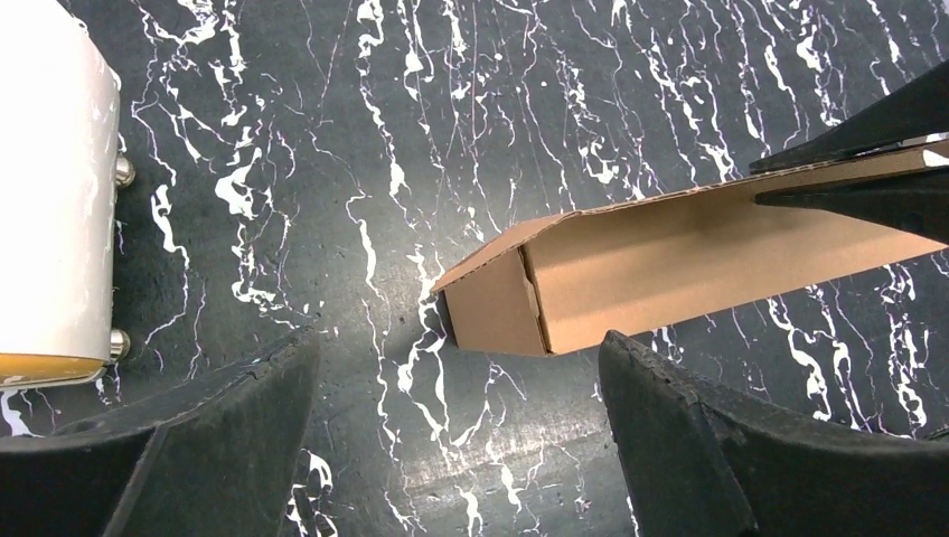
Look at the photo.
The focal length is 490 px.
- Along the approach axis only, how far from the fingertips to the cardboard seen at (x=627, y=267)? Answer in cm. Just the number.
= 7.4
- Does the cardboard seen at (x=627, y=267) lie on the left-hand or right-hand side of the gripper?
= right
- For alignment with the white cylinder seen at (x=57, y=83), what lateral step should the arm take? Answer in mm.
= 185 left
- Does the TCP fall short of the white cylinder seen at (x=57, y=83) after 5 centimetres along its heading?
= Yep.
